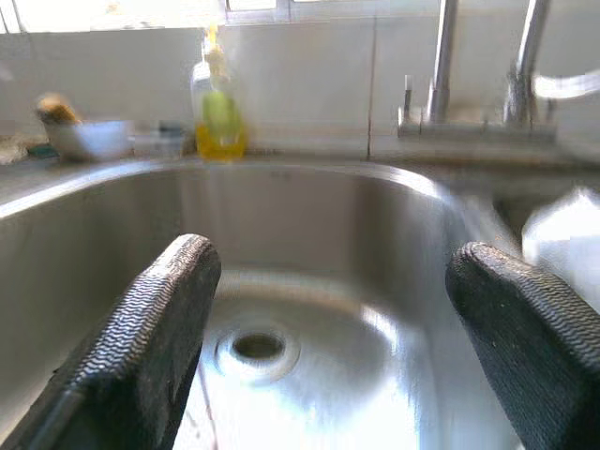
Find the true width of the drain @ <255, 355>. Use centimeters. Number only. 9.9
Estimate how far from the lens the drain @ <255, 355> is. Use centimeters. Number only. 46.2
